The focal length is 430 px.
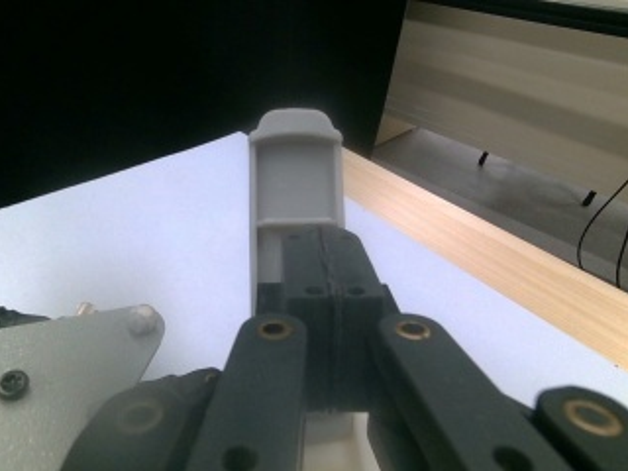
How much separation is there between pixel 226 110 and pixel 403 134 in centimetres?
142.2

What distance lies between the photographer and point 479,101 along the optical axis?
1.38 meters

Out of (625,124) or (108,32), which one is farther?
(625,124)

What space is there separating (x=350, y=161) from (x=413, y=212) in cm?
11.0

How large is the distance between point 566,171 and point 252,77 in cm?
96.2

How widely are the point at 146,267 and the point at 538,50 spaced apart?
127.8 cm

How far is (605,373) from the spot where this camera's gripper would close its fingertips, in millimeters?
238

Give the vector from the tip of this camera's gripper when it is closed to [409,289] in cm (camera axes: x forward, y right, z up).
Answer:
(19.2, 6.7, -3.1)

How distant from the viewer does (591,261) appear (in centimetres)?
142.3

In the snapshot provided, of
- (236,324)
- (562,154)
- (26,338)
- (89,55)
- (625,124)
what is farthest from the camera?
(562,154)

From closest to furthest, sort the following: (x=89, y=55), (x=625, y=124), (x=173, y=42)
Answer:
(x=89, y=55)
(x=173, y=42)
(x=625, y=124)

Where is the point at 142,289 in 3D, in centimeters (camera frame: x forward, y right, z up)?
(28.7, -11.9, -3.8)

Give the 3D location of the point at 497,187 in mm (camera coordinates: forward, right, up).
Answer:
(1798, 741, 196)

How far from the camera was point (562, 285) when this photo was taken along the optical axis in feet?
1.16

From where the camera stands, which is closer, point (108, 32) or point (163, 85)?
point (108, 32)

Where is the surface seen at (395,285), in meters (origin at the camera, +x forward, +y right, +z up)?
(0.307, 0.057, -0.035)

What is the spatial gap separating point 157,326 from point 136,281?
24.0 cm

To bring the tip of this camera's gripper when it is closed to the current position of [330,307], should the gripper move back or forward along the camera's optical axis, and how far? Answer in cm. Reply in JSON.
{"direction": "back", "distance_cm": 3.1}

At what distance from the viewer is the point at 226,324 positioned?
268 millimetres

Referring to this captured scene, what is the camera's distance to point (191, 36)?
2.426 feet

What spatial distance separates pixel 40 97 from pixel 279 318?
0.69 meters

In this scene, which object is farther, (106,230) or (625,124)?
(625,124)

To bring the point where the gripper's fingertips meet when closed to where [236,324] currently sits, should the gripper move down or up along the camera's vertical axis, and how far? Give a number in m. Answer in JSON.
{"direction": "down", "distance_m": 0.050}

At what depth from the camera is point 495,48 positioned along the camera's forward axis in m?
1.28

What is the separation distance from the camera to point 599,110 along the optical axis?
117.8 cm

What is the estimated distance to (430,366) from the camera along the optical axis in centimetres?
6.3

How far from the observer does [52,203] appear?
0.36 metres
